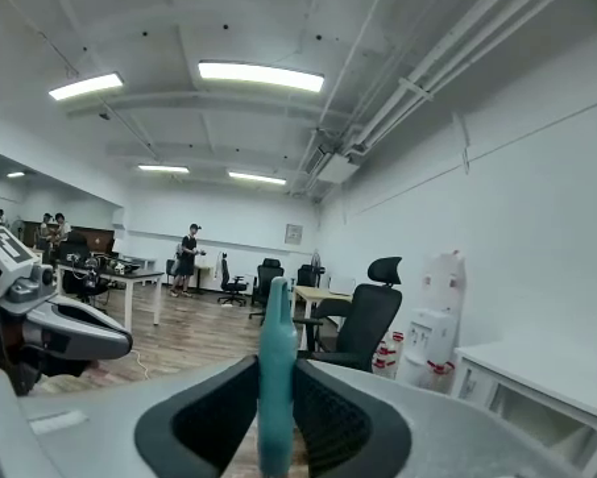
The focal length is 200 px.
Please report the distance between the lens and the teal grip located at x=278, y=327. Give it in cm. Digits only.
9
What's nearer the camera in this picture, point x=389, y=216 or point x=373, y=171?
point x=389, y=216
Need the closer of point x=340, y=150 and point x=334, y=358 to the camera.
point x=334, y=358
